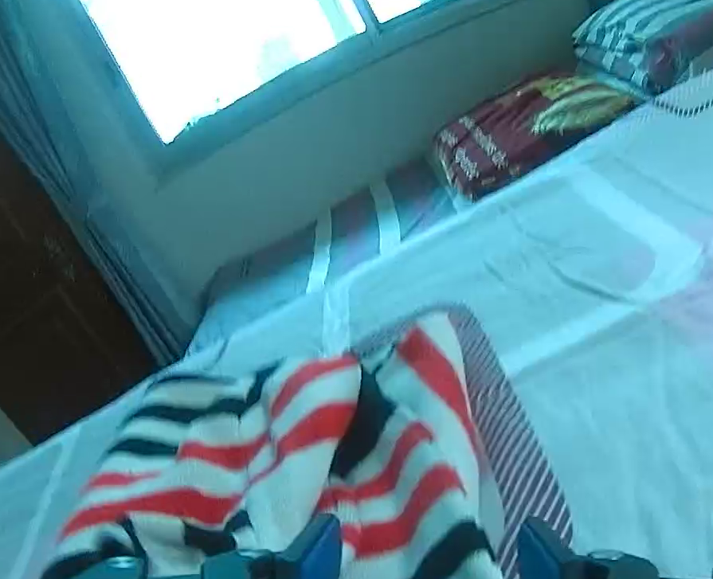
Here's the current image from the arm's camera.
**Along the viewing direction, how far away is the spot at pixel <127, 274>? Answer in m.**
It's about 1.93 m away.

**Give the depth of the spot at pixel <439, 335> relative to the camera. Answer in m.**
Looks like 0.33 m.

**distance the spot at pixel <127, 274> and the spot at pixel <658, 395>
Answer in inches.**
Estimated: 76 in.

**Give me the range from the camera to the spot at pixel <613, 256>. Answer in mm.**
The spot at pixel <613, 256> sits about 351 mm away.

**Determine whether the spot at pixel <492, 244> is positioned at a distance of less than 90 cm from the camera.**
yes

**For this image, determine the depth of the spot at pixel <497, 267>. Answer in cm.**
Depth: 42 cm.

